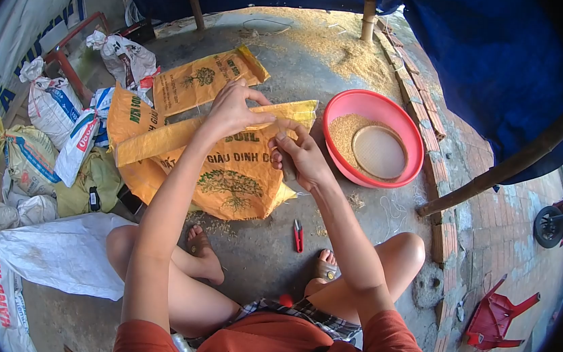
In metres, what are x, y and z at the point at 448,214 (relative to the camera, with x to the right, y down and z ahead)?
(0.760, 0.170, 0.703)

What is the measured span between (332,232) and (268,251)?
429mm

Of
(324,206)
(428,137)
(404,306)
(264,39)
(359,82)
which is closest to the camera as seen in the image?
(324,206)

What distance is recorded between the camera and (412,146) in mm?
805

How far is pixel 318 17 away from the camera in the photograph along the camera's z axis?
1.45m

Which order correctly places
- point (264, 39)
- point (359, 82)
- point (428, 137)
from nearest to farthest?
point (428, 137) < point (359, 82) < point (264, 39)

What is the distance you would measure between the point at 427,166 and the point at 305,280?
2.585 feet

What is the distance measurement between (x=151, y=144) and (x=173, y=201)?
0.14 meters

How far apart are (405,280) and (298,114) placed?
1.276 ft

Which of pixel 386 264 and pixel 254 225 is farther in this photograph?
pixel 254 225

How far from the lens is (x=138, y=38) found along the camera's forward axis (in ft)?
3.97

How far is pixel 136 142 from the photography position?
1.062 feet

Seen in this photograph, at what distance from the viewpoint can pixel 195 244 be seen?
63.8cm

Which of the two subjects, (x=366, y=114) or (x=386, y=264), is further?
(x=366, y=114)

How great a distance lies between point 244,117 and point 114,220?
2.386ft

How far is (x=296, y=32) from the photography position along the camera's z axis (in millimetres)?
1281

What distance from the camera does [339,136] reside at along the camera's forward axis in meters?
0.86

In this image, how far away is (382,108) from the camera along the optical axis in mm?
888

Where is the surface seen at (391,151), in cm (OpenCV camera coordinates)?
(50.0, -11.2, 84.8)

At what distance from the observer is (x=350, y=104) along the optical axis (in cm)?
89.6

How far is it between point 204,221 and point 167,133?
18.45 inches

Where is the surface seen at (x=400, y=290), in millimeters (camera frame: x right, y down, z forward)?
(245, 229, 322)

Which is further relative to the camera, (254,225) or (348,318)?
(254,225)
